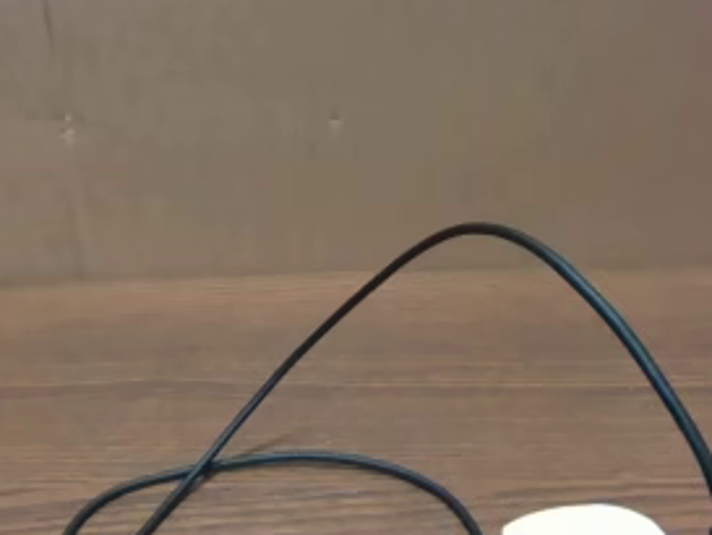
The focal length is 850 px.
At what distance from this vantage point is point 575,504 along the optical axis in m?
0.39

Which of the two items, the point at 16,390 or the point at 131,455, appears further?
the point at 16,390

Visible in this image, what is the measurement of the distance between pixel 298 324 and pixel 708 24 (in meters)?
0.33

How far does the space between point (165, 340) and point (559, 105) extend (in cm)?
30.9

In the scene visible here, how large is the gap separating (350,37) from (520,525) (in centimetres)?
35.4

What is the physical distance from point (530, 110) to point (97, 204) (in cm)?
31.5

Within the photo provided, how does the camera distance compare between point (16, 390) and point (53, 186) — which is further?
point (53, 186)

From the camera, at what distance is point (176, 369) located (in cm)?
50.6

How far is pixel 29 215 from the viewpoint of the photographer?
2.017 ft

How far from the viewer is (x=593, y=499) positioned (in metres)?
0.40

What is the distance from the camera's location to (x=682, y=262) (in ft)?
2.11

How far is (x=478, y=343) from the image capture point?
0.53 meters

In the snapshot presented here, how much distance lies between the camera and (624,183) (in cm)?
61.9

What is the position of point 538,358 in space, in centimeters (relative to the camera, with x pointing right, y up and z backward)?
(10.6, -5.4, -51.4)

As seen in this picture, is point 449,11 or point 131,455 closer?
point 131,455

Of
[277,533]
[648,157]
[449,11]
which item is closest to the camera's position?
[277,533]

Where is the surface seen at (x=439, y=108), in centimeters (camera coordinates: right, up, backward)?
(5.5, 10.9, -59.5)

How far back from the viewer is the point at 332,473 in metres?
0.41

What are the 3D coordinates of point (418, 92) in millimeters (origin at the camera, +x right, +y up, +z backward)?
(41, 119, -591)

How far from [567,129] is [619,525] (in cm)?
32.8

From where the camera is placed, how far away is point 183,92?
1.923 feet

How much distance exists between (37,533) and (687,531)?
28.8cm

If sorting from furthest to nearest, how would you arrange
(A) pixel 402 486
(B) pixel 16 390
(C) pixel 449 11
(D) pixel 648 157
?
(D) pixel 648 157, (C) pixel 449 11, (B) pixel 16 390, (A) pixel 402 486
